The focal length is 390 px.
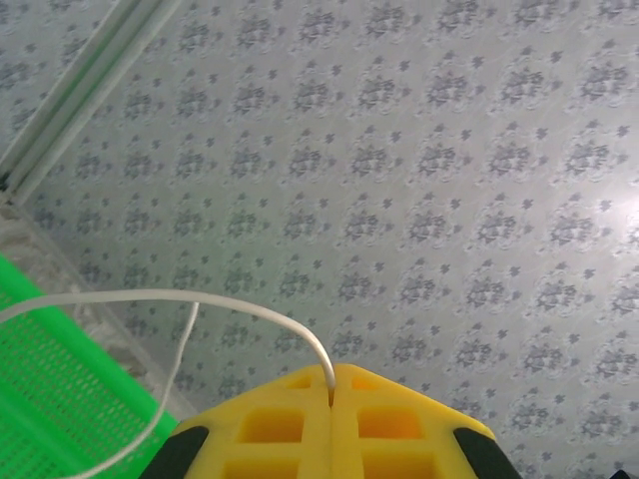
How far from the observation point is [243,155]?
0.55 meters

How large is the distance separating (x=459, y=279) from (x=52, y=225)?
63.9cm

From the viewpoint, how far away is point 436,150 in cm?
49.8

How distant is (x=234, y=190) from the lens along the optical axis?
1.843 feet

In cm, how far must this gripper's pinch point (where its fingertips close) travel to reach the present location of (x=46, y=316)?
40.6

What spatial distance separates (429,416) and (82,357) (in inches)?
16.76

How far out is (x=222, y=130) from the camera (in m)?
0.55

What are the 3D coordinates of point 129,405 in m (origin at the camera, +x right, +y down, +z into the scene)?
(-0.200, 0.170, 0.397)

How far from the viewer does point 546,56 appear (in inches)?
17.88

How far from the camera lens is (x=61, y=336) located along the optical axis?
0.39m

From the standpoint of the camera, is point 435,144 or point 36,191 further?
point 36,191

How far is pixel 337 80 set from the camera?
508 millimetres

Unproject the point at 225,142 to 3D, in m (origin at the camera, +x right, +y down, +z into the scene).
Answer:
(-0.140, -0.138, 0.553)

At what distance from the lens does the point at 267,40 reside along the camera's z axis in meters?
0.52

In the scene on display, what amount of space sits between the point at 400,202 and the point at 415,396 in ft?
1.50

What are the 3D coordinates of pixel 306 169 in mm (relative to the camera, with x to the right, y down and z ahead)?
(-25, -97, 536)

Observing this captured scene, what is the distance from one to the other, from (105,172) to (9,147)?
0.14m

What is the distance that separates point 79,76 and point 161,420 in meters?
0.48

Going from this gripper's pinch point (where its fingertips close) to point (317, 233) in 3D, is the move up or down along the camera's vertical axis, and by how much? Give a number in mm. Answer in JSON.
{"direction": "up", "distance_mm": 45}

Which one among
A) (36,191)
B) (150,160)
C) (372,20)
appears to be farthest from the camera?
(36,191)

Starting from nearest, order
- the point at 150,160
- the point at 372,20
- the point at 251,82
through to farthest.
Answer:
the point at 372,20, the point at 251,82, the point at 150,160

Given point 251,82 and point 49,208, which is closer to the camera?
point 251,82

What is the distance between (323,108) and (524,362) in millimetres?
432

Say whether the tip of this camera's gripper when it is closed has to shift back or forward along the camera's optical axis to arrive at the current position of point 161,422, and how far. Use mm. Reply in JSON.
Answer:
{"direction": "forward", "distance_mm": 309}

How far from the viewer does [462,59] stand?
1.554 ft

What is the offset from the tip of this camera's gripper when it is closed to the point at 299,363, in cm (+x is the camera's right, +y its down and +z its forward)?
(-3.9, 14.9, 49.1)

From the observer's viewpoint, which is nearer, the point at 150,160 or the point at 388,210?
the point at 388,210
